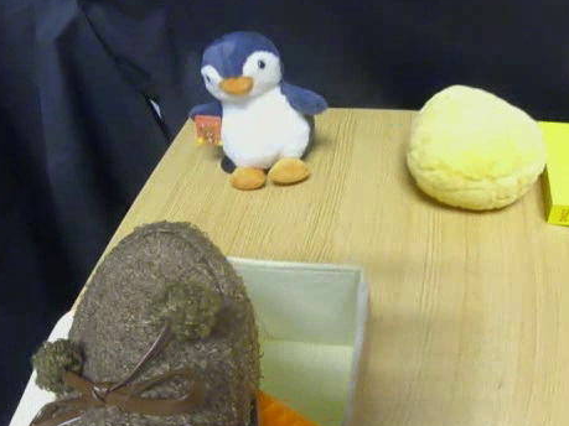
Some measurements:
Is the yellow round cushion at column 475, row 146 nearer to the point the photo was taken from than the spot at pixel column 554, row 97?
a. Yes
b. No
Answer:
a.
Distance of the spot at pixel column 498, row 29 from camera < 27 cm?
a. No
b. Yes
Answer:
a.
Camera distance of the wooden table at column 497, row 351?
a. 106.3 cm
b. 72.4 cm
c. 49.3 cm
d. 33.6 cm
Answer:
d.
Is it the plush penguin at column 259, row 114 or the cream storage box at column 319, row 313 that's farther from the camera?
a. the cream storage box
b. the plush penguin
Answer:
b.
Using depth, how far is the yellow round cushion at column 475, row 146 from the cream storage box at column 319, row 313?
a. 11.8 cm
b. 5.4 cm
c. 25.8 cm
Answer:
c.
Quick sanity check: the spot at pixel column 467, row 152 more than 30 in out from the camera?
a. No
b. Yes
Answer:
a.
